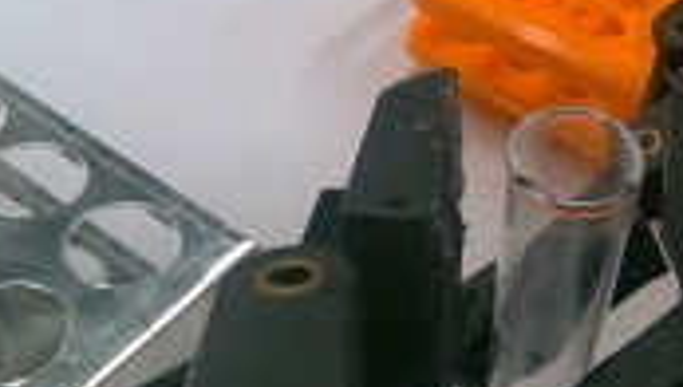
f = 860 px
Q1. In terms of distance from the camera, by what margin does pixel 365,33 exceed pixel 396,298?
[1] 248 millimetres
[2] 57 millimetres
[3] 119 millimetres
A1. 1

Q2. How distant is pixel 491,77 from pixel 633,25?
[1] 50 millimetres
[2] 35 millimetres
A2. 1

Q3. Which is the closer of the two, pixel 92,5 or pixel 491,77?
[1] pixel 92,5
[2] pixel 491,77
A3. 2

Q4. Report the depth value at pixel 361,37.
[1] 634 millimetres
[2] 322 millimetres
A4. 2

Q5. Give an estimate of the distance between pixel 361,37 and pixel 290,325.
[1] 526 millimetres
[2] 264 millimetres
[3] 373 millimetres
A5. 2

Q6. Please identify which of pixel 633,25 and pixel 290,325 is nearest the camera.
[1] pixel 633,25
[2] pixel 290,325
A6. 2

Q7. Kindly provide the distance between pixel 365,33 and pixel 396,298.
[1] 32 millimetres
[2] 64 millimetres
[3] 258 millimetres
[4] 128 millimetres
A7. 3

